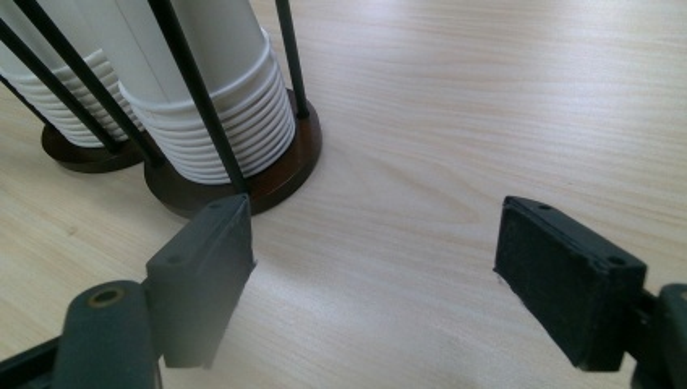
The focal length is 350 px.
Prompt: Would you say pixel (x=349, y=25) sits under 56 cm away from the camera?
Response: yes

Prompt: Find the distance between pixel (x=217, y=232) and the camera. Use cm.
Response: ~7.8 cm

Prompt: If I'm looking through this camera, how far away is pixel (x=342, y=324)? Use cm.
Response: ~15.1 cm

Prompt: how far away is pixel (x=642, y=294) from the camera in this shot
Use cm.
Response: ~6.4 cm

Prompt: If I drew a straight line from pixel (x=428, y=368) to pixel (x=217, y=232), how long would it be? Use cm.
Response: ~10.4 cm

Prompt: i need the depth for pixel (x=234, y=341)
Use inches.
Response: ~6.0 in

